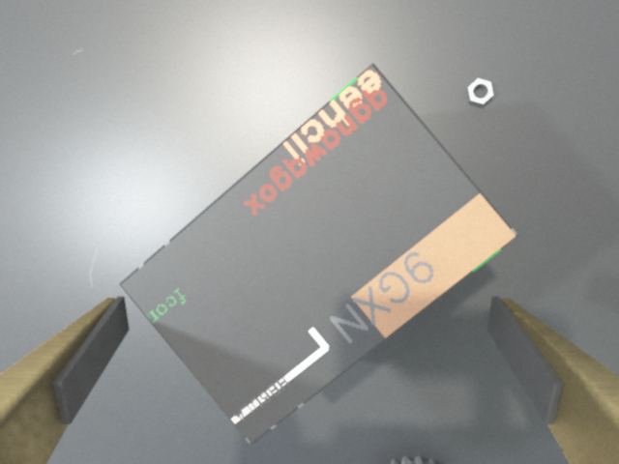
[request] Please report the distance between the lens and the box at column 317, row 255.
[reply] Approx. 131 mm
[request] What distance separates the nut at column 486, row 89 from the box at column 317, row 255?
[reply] Approx. 129 mm
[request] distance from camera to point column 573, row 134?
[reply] Approx. 213 mm
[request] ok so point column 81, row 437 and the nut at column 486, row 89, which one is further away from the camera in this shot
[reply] Point column 81, row 437
